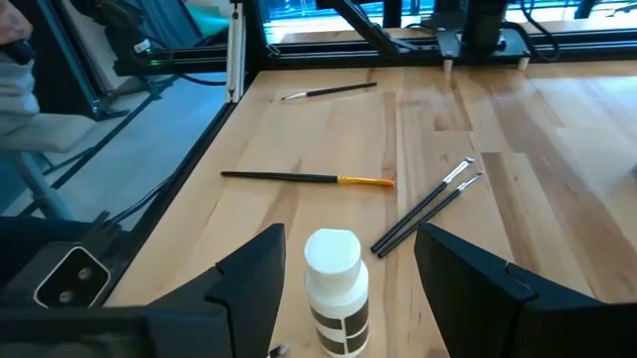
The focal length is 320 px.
<question>Tell me the width of the white cap in the real world.</question>
<answer>2.5 cm</answer>
